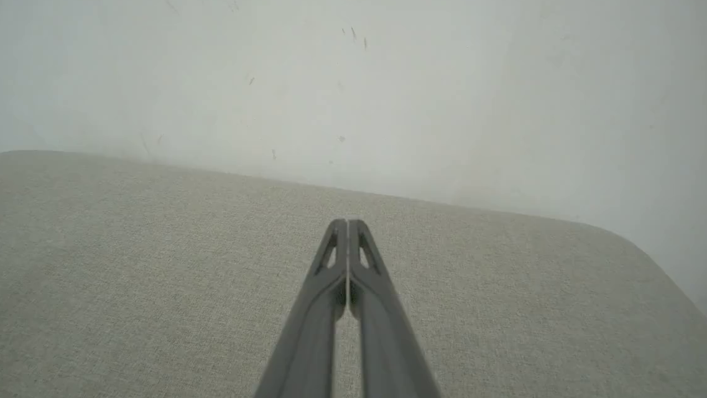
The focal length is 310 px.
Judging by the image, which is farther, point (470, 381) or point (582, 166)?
point (582, 166)

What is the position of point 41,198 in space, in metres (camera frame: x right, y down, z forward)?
(-0.391, -0.001, 0.364)

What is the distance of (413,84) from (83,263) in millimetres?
456

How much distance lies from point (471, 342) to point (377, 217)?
186 mm

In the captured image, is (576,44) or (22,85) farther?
(22,85)

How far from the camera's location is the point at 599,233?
44.8 centimetres

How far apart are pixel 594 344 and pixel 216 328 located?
32.5cm

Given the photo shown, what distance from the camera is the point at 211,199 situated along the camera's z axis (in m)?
0.40

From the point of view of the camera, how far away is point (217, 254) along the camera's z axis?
313mm

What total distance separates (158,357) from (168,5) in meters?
0.48

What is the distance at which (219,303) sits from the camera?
0.27 meters

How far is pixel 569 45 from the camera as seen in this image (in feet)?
1.31

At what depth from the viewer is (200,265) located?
0.30 meters

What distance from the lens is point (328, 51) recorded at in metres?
0.45

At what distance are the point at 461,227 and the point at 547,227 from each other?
136mm

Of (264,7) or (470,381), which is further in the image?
(264,7)

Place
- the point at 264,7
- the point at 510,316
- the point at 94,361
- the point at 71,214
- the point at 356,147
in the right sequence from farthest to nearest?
the point at 356,147
the point at 264,7
the point at 71,214
the point at 510,316
the point at 94,361

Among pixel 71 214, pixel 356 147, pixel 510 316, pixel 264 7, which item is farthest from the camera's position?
pixel 356 147

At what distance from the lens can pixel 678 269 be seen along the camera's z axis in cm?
56.9

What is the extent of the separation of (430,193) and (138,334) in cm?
46.7

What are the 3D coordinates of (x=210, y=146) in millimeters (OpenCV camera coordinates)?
(-273, -100, 575)

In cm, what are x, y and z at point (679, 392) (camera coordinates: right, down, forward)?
(26.6, 15.8, 23.7)

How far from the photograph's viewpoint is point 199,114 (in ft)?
1.77
